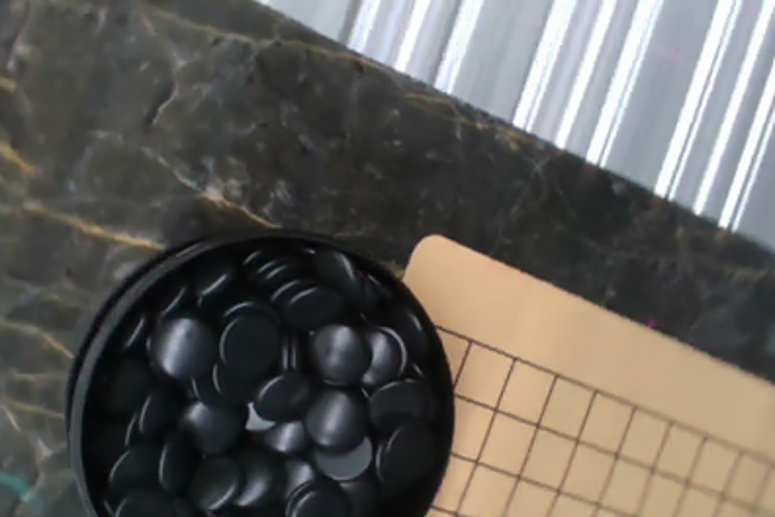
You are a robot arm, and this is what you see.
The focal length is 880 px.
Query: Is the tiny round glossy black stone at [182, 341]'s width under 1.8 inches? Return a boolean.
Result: true
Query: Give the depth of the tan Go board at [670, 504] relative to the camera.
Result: approximately 18 inches
